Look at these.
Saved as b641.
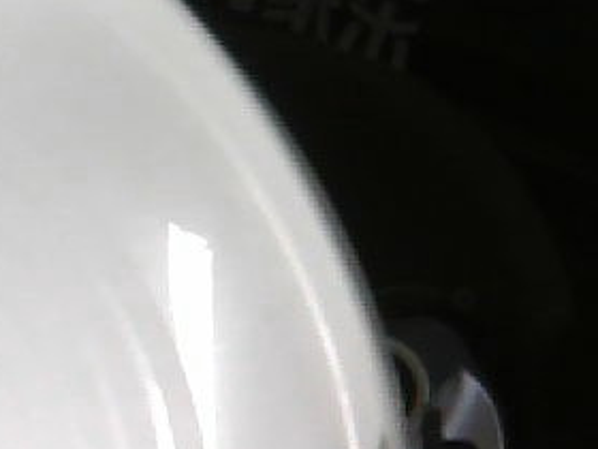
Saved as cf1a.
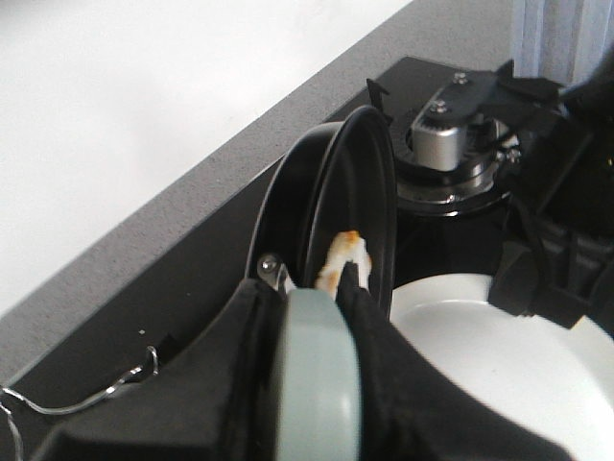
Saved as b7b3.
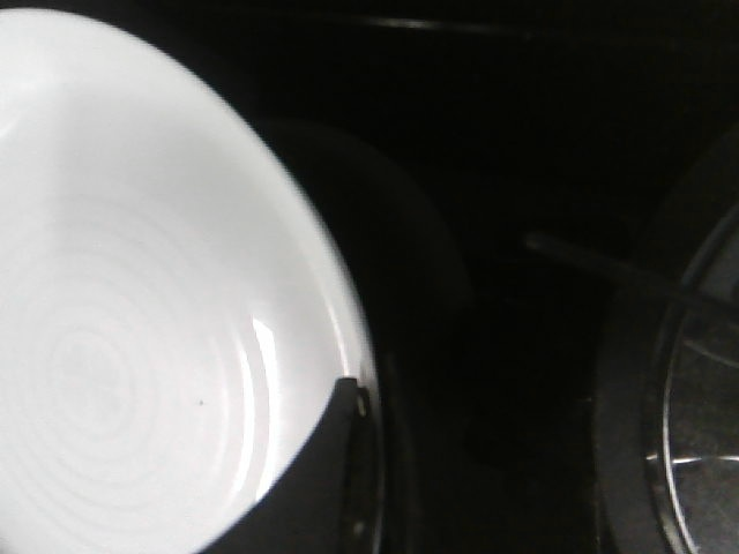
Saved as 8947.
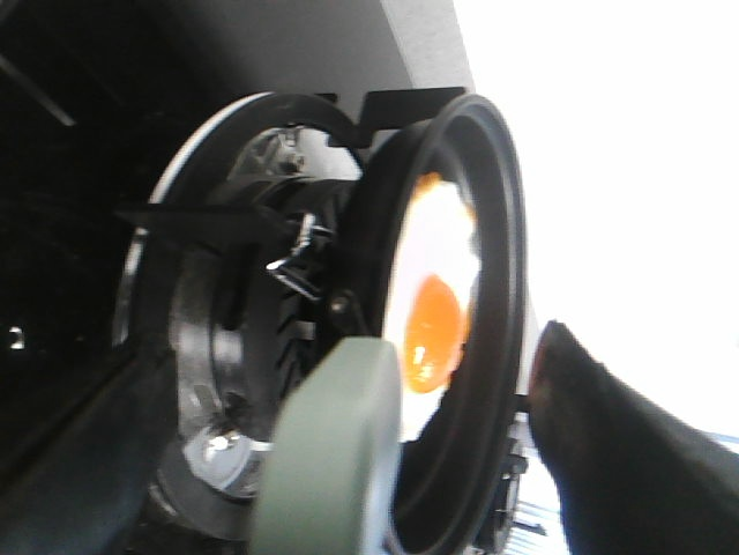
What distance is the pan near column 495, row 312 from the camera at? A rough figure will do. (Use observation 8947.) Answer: 0.28 m
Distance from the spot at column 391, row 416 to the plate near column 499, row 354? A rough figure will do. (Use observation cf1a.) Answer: 0.31 m
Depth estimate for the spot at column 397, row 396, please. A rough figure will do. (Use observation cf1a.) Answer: 0.07 m
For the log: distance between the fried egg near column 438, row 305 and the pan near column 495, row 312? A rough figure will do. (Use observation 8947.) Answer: 0.07 m
